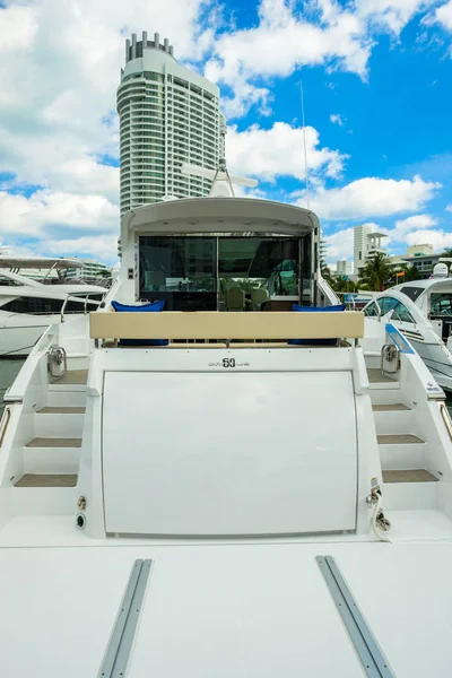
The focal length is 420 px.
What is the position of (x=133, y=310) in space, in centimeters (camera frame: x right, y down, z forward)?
(-73, -23, 329)

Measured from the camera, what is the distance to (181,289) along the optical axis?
534 cm

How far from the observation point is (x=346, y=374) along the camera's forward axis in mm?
2369

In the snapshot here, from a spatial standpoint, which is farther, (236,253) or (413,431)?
(236,253)

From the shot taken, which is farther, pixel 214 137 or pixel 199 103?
pixel 199 103

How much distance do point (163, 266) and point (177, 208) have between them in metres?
0.95

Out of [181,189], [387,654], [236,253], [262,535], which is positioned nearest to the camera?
[387,654]

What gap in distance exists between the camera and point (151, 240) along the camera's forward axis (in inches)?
207

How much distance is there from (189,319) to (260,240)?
11.1 ft

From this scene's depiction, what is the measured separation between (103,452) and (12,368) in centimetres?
1480

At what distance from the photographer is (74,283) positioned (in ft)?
74.4

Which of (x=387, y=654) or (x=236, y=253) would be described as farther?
(x=236, y=253)

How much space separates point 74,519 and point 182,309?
128 inches

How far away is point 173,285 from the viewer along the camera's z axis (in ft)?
17.5

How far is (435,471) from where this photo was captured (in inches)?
110

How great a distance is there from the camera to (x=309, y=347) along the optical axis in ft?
7.82

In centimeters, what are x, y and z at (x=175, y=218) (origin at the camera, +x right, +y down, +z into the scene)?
(-57, -136, 472)

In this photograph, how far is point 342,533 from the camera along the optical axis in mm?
2209

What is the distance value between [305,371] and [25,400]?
6.42ft

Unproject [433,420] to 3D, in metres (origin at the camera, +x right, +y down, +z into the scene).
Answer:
(1.43, 0.56, 2.87)

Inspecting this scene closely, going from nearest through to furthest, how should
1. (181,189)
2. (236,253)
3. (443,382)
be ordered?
(236,253) < (443,382) < (181,189)

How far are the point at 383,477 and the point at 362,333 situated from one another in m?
1.08

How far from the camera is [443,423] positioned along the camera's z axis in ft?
9.25
